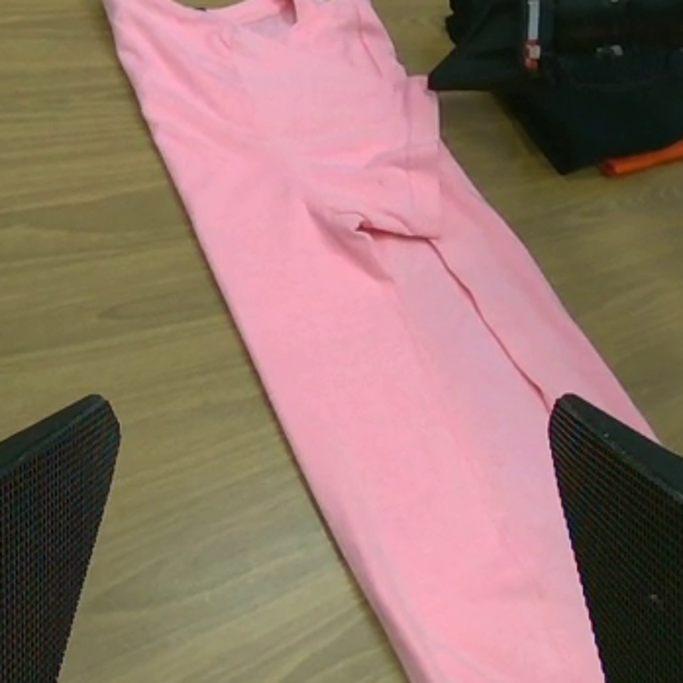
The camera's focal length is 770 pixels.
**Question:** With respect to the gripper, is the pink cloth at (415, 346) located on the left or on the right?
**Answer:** Right

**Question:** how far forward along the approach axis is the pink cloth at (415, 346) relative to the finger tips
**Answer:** 219 mm

